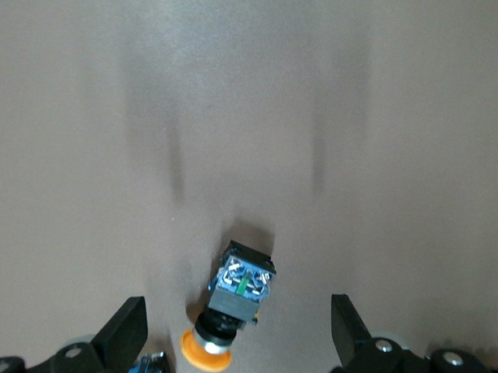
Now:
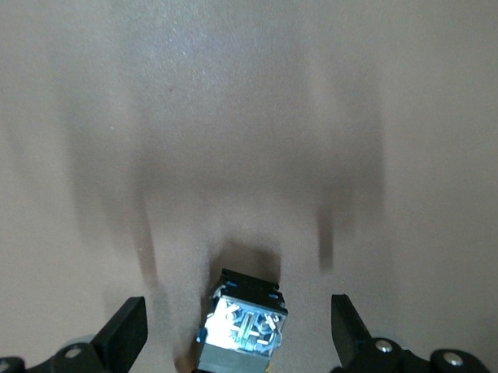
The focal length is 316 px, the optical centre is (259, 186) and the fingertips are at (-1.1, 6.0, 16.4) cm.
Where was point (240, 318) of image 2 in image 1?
[242, 273]
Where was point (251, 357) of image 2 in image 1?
[246, 302]
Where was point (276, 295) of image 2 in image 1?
[268, 262]
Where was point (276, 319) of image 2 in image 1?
[267, 277]
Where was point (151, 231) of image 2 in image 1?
[182, 207]
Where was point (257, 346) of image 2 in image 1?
[251, 295]
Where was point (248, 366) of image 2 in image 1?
[244, 308]
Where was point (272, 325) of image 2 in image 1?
[264, 281]
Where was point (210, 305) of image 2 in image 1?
[220, 264]
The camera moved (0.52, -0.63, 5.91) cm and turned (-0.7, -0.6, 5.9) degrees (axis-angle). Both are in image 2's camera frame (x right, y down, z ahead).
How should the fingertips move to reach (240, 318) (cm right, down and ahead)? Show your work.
Same point in image 1: (242, 273)
Lens distortion: small
Corrected for the turn = (242, 273) rotated by (0.7, 0.6, -5.9) degrees = (254, 270)
Shift in y = 270 - 318 = -48 px
Pixels from centre = 270 - 186 = 84 px
Depth = (focal length * move down - pixels from centre * move ahead) / shift = (316 * (-0.63) - 84 * 5.91) / (-48) = (-199.08 - 496.44) / (-48) = -695.52 / (-48) = 14.5 cm
Right of the camera = (x - centre x) * depth / focal length = (240 - 259) * 14.5 / 316 = -0.9 cm
Down from the camera = (y - centre y) * depth / focal length = (318 - 186) * 14.5 / 316 = 6.1 cm
From the fingertips = (right, down, depth) - fingertips = (-0.9, 6.1, 14.5) - (-1.1, 6.0, 16.4) = (0.2, 0.1, -1.9) cm
Between the fingers? yes
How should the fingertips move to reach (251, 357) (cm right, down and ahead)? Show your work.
Same point in image 1: (246, 302)
Lens distortion: small
Corrected for the turn = (246, 302) rotated by (0.7, 0.6, -5.9) degrees = (261, 298)
Shift in y = 298 - 357 = -59 px
Pixels from centre = 298 - 186 = 112 px
Depth = (focal length * move down - pixels from centre * move ahead) / shift = (316 * (-0.63) - 112 * 5.91) / (-59) = (-199.08 - 661.92) / (-59) = -861 / (-59) = 14.6 cm
Right of the camera = (x - centre x) * depth / focal length = (251 - 259) * 14.6 / 316 = -0.4 cm
Down from the camera = (y - centre y) * depth / focal length = (357 - 186) * 14.6 / 316 = 7.9 cm
From the fingertips = (right, down, depth) - fingertips = (-0.4, 7.9, 14.6) - (-1.1, 6.0, 16.4) = (0.7, 1.9, -1.8) cm
Between the fingers? maybe
